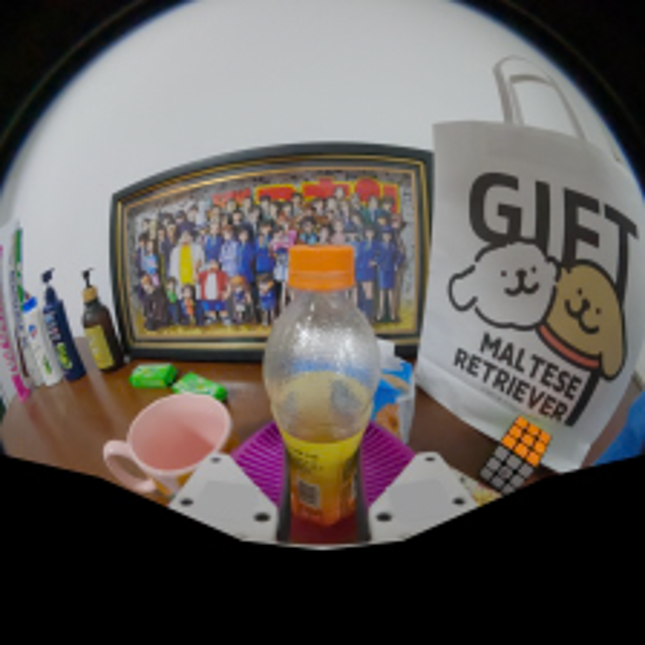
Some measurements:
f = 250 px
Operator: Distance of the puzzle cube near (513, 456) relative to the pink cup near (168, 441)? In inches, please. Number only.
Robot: 12.6
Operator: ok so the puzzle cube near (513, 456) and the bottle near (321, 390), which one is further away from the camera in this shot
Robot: puzzle cube
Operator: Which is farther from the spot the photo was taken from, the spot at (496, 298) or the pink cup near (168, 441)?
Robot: spot at (496, 298)
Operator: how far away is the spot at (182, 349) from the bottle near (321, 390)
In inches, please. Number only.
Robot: 16.0
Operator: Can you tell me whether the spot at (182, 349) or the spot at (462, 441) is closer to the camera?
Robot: spot at (462, 441)
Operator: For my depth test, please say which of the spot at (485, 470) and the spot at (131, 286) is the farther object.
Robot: spot at (131, 286)
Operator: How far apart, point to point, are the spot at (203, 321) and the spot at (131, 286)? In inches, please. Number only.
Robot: 7.3
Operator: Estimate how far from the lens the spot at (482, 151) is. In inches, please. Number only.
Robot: 6.8
